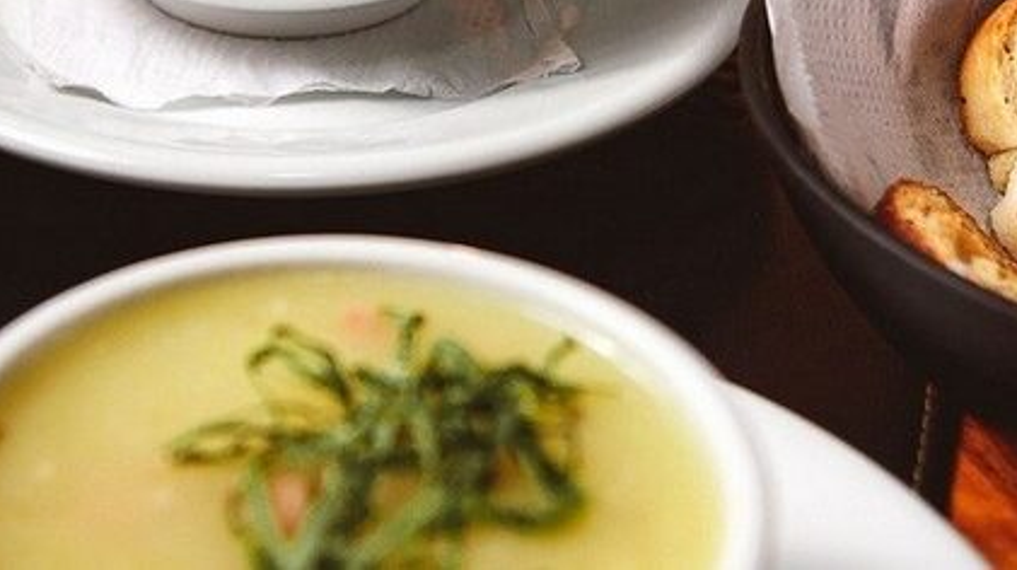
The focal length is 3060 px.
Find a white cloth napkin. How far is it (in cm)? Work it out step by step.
Location: (237, 68)
Opposite edges: (6, 35), (566, 39)
Size in pixels = sqrt((566 - 6)^2 + (39 - 35)^2) = 560 px
Actual size ≈ 11.1 cm
Depth = focal length * actual size / size in pixels = 3060 * 11.1 / 560 = 60.7 cm
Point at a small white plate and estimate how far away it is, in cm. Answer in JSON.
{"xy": [320, 141], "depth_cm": 56.5}
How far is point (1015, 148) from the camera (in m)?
0.555
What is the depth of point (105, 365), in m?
0.441
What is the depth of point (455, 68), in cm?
59.1
